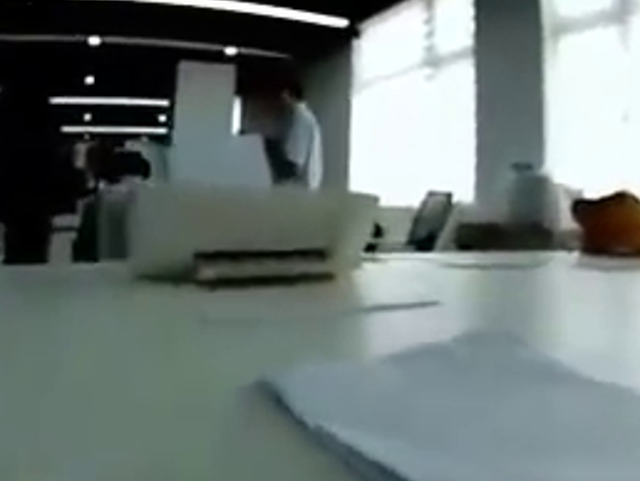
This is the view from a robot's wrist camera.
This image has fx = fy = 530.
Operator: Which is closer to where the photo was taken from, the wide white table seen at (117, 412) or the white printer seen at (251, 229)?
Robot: Looks like the wide white table.
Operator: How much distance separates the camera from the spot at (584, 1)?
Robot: The spot at (584, 1) sits about 253.2cm away.
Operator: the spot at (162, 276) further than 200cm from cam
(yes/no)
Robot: no
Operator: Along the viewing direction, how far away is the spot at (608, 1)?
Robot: Close to 238.5cm.
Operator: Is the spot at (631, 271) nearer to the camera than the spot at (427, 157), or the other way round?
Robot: That's the spot at (631, 271).
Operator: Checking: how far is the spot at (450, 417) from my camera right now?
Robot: 27.8cm or so.
